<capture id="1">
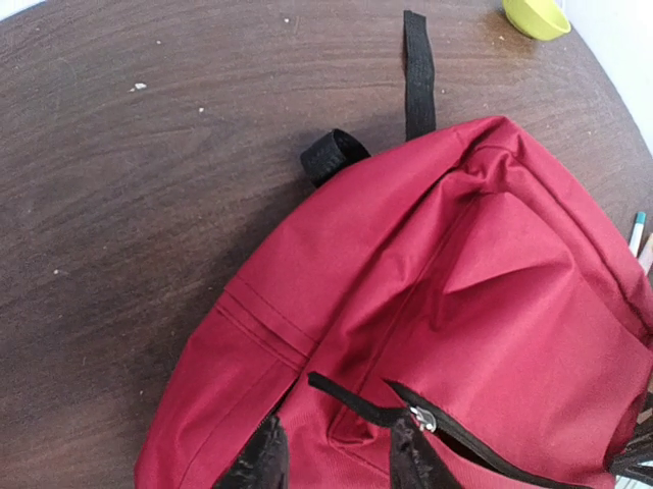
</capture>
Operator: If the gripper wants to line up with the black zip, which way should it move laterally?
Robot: right
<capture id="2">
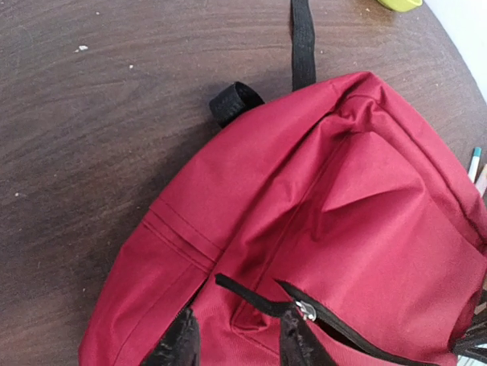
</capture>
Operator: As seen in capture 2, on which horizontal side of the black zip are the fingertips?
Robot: left
